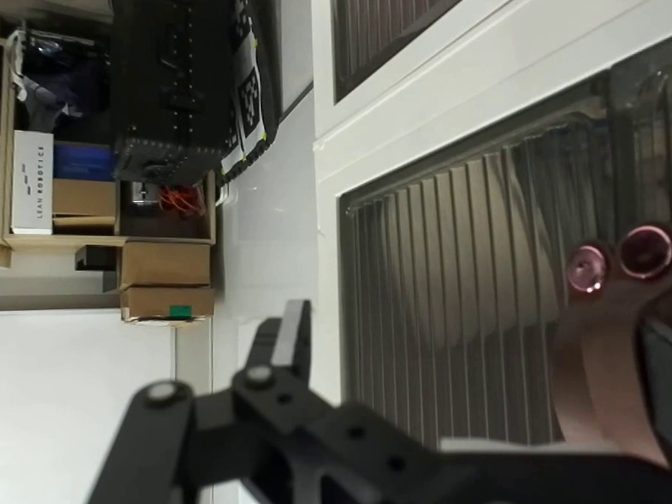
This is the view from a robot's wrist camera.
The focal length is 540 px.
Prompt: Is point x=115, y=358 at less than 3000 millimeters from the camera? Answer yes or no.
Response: Yes

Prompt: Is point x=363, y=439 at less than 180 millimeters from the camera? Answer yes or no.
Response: Yes

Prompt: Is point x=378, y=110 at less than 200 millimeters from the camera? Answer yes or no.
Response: No

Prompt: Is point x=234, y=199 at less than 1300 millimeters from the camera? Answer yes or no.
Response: No

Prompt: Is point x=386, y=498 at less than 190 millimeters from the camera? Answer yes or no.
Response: Yes

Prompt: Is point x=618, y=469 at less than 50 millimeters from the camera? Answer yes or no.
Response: No

